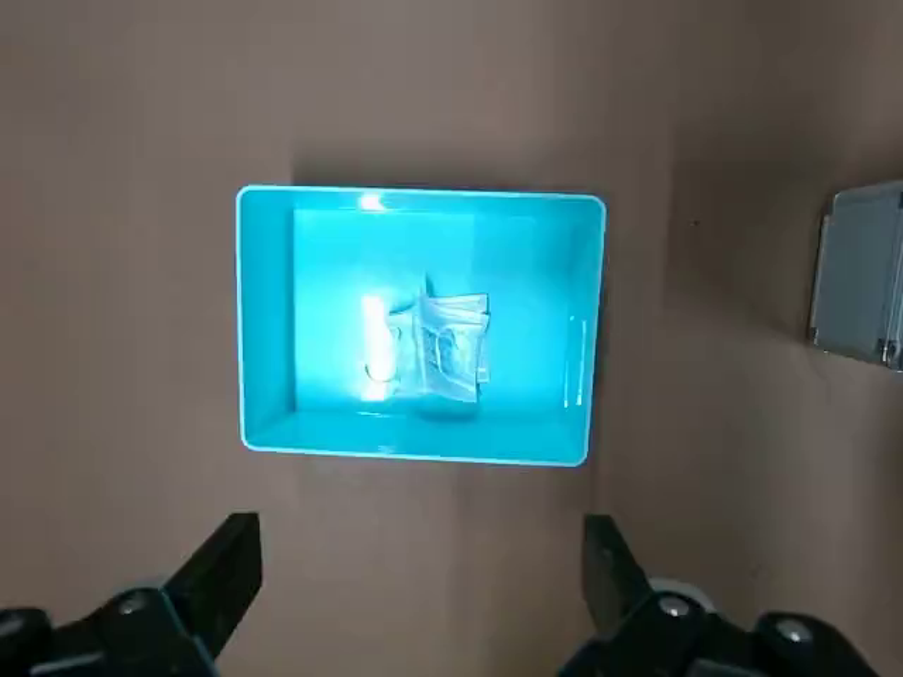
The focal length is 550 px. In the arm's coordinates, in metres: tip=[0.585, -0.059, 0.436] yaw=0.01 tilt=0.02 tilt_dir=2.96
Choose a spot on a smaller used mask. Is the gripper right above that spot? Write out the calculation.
Smaller used mask: pixel (449, 347)
Spot straight below the gripper: (462, 345)
Gap right in the image ≈ -0.014 m
Gap up in the image ≈ -0.003 m
Image right, in the arm's axes = (cos(yaw), sin(yaw)) = (cos(0.01), sin(0.01)) = (1.000, 0.010)
Image up, in the arm's axes = (-sin(yaw), cos(yaw)) = (-0.010, 1.000)
Move = gap right × image right + gap up × image up = -0.014 × (1.000, 0.010) + (-0.003) × (-0.010, 1.000) = (-0.014, -0.003) m
Target = tip + move = (0.585, -0.059) + (-0.014, -0.003) = (0.571, -0.062) m
Length of the move = √((-0.014)² + (-0.003)²) = 0.014 m
Lined up (within 0.02 m)? 0.014 < 0.02, so yes
